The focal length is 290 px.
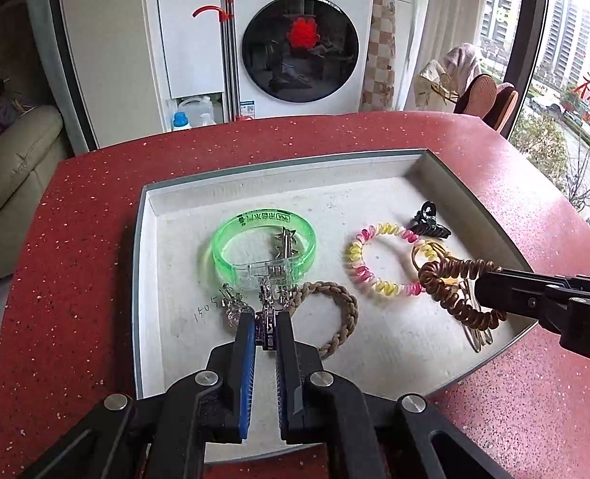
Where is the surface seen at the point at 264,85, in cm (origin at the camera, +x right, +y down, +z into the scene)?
(-11.5, -64.4, 110.7)

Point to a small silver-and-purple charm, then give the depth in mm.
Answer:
(266,324), 125 mm

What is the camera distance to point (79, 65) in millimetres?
599

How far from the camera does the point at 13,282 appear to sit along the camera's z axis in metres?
0.182

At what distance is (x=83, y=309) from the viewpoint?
180mm

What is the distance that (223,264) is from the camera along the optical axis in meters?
0.187

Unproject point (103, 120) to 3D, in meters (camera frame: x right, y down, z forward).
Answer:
(-0.623, -0.403, 0.768)

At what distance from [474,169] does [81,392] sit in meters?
0.484

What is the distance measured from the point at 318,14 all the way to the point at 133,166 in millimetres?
1053

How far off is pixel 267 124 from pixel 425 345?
12.84 inches

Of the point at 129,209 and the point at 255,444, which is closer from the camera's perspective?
the point at 255,444

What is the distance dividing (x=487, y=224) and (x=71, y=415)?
365mm

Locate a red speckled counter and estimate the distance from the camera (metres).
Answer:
[72,253], 0.214 metres

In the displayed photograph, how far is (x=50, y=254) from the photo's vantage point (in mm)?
210

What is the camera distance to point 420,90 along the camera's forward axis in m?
0.937

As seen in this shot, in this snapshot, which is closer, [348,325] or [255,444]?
[255,444]

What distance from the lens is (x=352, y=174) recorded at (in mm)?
284

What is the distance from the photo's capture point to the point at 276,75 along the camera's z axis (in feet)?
3.560

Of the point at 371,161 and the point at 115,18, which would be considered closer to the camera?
the point at 371,161
